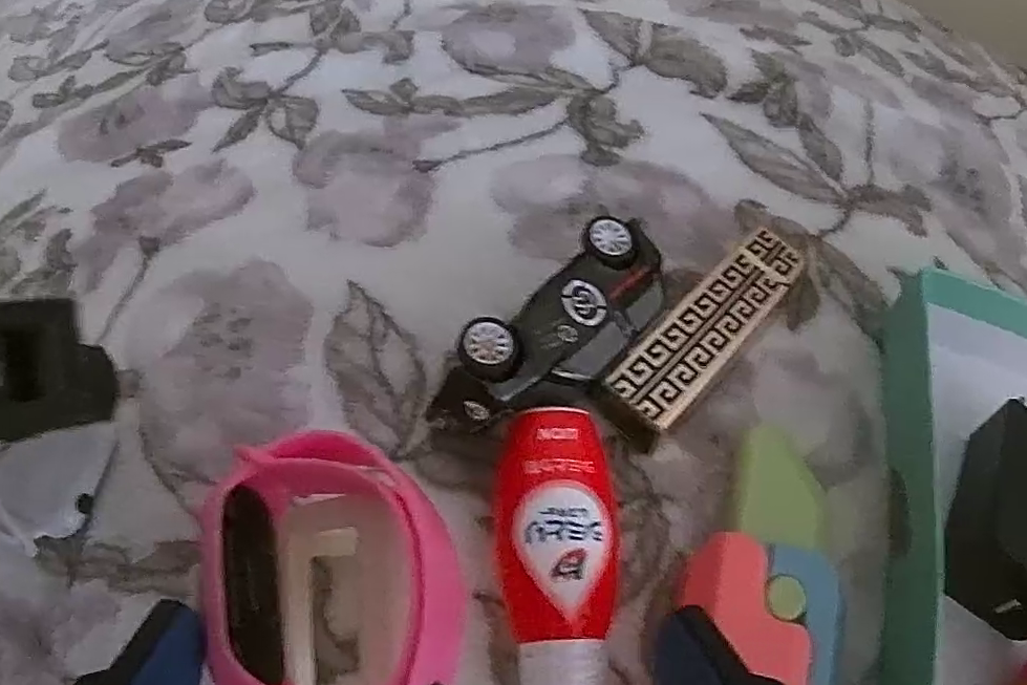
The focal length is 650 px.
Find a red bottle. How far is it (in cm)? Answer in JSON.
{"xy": [555, 506], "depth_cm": 13.5}
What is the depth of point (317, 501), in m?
0.13
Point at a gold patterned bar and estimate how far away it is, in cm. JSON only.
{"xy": [677, 359], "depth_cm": 15.2}
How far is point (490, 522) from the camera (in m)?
0.15
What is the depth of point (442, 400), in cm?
14.3
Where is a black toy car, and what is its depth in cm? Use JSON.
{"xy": [543, 355], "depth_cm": 14.1}
